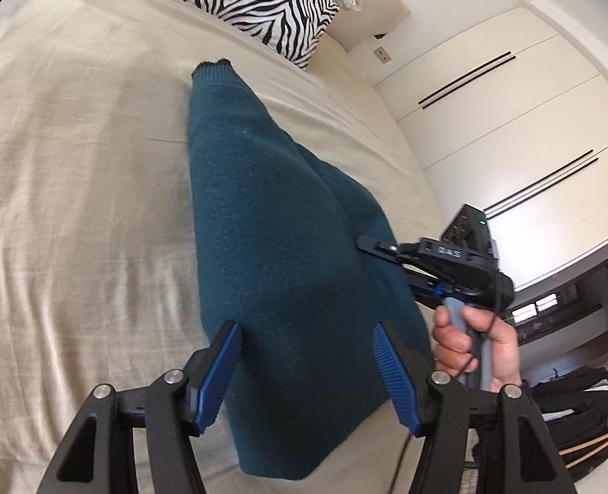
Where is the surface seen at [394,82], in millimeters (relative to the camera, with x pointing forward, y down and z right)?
(1757, -1342, 731)

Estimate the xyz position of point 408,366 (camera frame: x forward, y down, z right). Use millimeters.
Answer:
(76, 39, 34)

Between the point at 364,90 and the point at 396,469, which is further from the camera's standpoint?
the point at 364,90

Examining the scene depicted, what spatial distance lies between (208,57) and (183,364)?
1.165ft

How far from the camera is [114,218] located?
0.434ft

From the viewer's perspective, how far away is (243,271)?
0.133 meters

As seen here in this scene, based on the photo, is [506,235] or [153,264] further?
[506,235]

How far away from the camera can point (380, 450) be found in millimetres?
223

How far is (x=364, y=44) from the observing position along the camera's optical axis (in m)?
1.502

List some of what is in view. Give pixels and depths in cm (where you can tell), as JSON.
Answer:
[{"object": "black backpack", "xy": [577, 408]}, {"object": "dark teal knitted garment", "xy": [262, 215], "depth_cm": 14.6}, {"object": "beige bed sheet", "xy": [68, 172]}]

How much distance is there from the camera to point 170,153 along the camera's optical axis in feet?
0.595

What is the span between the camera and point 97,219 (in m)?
0.123

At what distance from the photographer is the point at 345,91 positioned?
685 mm

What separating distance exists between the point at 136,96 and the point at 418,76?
7.107 feet

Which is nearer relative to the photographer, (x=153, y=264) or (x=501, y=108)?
(x=153, y=264)

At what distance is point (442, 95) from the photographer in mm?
1531

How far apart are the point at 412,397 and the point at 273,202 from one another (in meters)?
0.123

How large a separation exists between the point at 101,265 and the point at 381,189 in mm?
476
